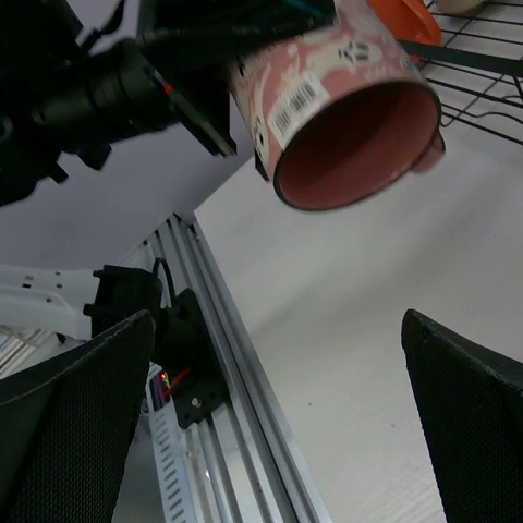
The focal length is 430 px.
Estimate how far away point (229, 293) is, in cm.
57.0
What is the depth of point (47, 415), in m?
0.082
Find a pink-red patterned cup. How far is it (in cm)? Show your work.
Pixel: (348, 76)
Opposite edges: (260, 159), (414, 65)
Span in pixels = √((414 - 260)² + (159 - 65)²) = 180 px
Physical span ≈ 7.7 cm
Depth = focal length × physical span / span in pixels = 430 × 7.7 / 180 = 18.4 cm
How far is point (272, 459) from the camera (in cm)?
40.7
